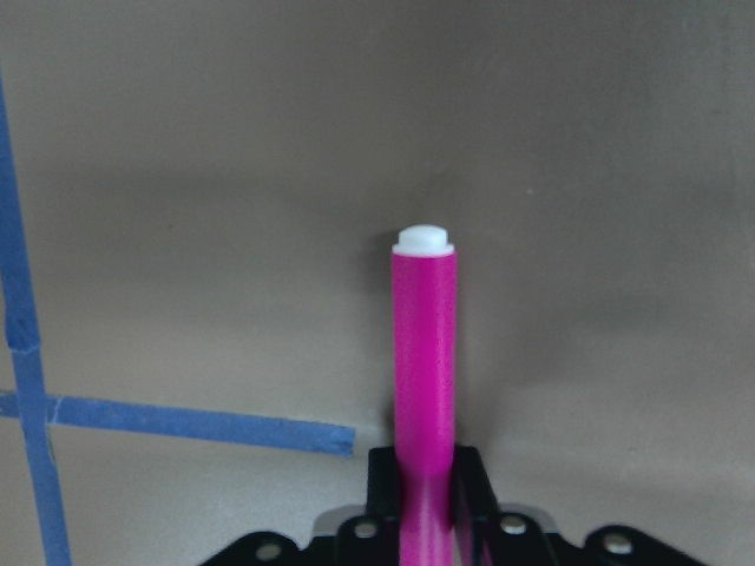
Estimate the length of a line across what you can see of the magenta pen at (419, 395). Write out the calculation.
Real size ≈ 1.5 cm
Opposite edges: (395, 395), (453, 395)
Size in pixels = 453 - 395 = 58 px
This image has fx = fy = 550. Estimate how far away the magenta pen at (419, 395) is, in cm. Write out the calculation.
Depth = focal length × real size / size in pixels = 550 × 1.5 / 58 = 14.2 cm
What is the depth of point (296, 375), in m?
0.16
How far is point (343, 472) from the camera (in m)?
0.17
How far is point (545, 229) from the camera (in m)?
0.14
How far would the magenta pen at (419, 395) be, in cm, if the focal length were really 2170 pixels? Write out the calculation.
Depth = focal length × real size / size in pixels = 2170 × 1.5 / 58 = 56.1 cm
